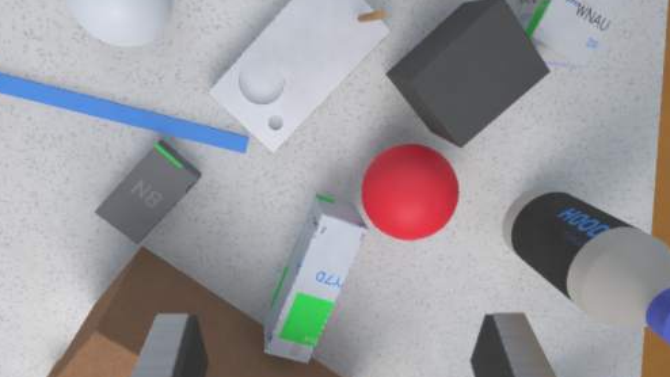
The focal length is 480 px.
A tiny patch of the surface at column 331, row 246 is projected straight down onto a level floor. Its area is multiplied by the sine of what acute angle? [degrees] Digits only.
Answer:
90
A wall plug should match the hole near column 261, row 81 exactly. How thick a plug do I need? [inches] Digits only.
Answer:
1.1
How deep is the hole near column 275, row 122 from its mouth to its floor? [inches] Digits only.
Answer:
0.2
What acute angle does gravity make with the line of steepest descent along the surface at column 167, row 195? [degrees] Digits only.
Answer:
90
